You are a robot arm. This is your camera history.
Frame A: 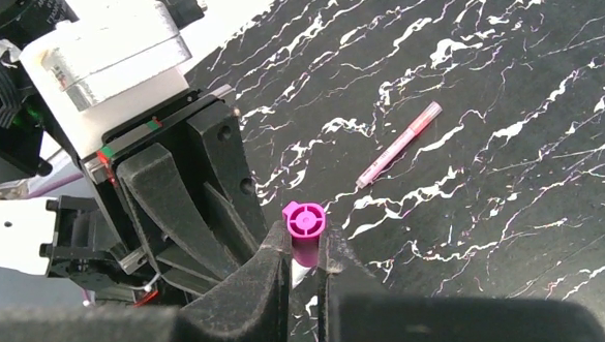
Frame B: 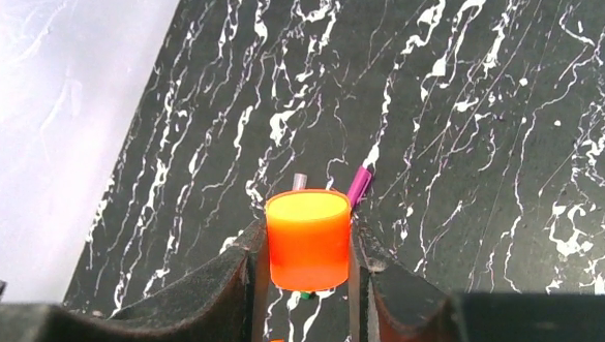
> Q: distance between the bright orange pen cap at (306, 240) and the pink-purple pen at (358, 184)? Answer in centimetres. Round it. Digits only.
30
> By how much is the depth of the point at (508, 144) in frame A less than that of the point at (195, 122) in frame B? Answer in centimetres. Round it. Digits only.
17
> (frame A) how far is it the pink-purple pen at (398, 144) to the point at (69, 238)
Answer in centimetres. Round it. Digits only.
34
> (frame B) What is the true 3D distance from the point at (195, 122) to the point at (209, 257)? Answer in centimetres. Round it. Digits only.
18
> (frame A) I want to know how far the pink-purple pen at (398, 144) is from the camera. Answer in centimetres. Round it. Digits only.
47
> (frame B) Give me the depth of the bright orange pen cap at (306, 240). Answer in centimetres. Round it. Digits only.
14
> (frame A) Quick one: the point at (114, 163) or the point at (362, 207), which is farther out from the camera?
point at (362, 207)
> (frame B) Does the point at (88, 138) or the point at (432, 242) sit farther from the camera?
point at (88, 138)
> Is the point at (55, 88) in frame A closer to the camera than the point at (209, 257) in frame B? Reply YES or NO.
YES.
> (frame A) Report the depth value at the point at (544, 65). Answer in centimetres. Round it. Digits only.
43
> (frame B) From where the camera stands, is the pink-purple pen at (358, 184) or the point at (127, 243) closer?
pink-purple pen at (358, 184)
